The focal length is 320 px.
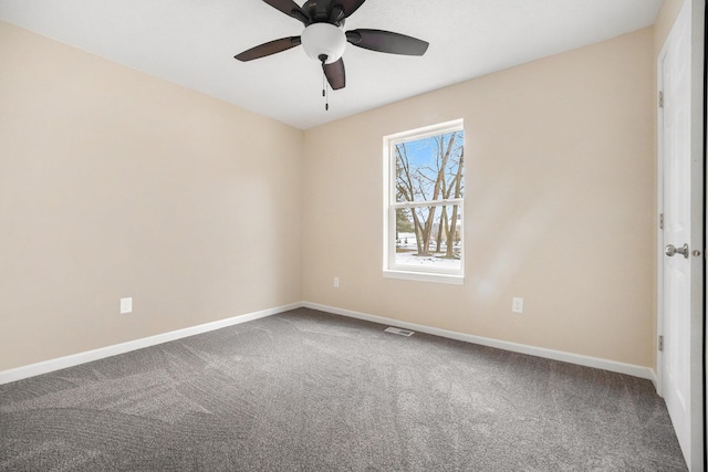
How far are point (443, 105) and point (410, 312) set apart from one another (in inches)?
84.0

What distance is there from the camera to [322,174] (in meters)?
4.13

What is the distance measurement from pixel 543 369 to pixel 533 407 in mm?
610

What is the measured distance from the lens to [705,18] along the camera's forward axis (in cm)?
131

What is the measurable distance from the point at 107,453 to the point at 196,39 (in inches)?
102

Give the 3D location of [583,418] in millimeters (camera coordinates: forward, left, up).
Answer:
(1730, -1260, -1002)

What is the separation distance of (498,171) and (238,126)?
2780mm

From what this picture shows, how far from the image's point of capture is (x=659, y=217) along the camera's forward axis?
1.93 m

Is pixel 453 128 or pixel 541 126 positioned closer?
pixel 541 126

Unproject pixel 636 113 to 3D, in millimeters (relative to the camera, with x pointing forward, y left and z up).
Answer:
(2201, -1974, 858)

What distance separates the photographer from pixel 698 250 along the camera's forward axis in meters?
1.30

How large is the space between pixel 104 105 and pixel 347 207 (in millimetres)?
2461

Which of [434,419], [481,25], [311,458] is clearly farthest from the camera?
[481,25]

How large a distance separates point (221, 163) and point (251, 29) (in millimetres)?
1552

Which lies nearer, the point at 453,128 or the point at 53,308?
the point at 53,308

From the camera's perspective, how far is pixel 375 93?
126 inches

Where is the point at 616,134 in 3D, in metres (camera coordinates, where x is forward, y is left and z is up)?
(2.26, -1.89, 0.73)

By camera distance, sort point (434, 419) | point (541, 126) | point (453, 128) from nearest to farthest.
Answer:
1. point (434, 419)
2. point (541, 126)
3. point (453, 128)

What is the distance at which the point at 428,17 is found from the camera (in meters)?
2.08

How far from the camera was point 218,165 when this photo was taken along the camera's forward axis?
338 centimetres

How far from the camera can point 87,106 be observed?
249 centimetres

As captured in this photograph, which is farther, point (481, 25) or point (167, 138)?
point (167, 138)

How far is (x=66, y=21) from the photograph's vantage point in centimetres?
213
